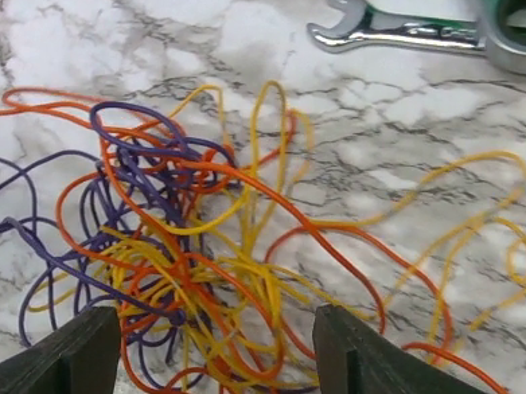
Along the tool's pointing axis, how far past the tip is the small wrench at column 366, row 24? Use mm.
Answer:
126 mm.
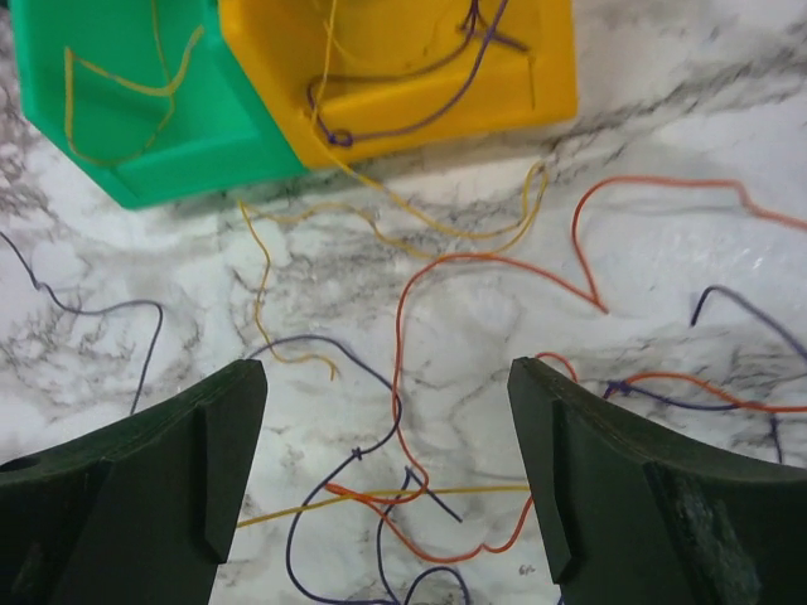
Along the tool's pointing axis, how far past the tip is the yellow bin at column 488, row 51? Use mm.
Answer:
109 mm.
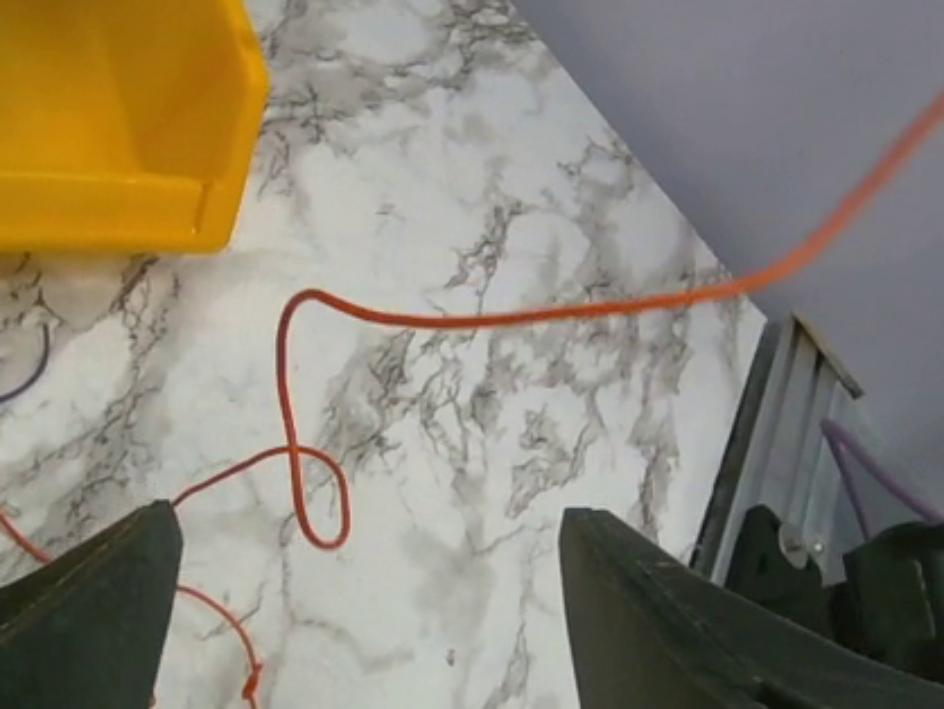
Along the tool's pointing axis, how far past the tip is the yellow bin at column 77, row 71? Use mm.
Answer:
251 mm.
